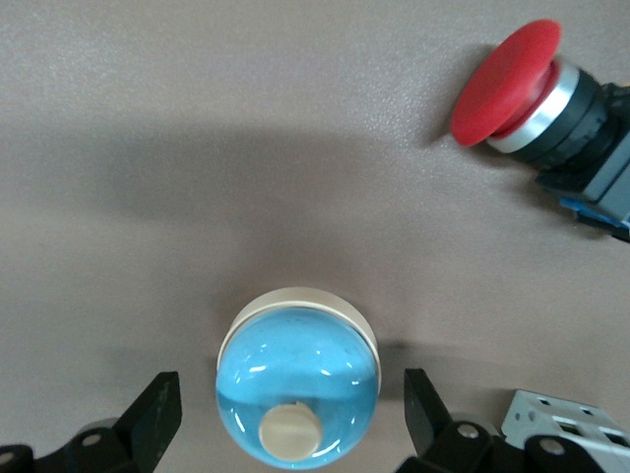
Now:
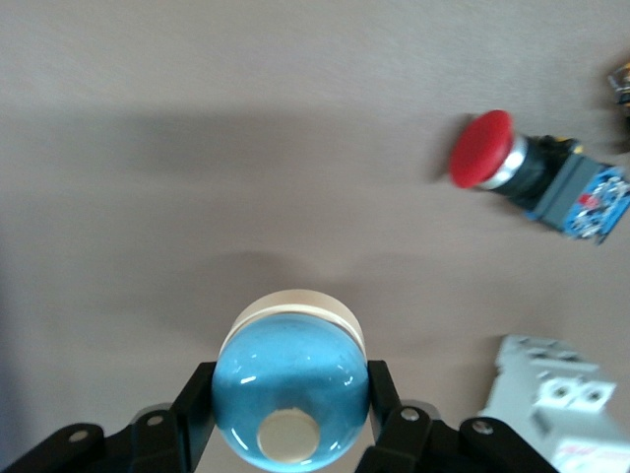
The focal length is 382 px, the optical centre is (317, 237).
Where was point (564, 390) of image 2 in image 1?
out of view
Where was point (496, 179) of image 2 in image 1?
[523, 133]
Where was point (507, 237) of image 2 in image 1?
[531, 242]
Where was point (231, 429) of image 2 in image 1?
moved
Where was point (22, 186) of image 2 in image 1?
out of view
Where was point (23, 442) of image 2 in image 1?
out of view
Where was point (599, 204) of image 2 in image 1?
out of view
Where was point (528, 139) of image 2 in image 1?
[580, 71]
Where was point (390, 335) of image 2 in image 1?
hidden
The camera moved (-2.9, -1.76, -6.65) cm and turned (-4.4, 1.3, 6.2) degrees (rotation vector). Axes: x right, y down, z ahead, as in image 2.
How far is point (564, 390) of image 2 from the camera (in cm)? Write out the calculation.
Same point in image 1: out of view, so can't triangulate
Depth by eye ≈ 19.2 cm
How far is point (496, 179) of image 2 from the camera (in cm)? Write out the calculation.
Same point in image 1: (523, 133)
Lens distortion: small
Without the rotation = (523, 133) rotated by (4.4, -1.3, -6.2) degrees = (503, 80)
Shift in y = 80 - 179 = -99 px
Pixels from centre = 80 - 237 = -157 px
Depth = (focal length × move down - pixels from centre × move ahead) / shift = (382 × (-1.76) - (-157) × (-6.65)) / (-99) = (-672.32 - 1044.05) / (-99) = -1716.37 / (-99) = 17.3 cm
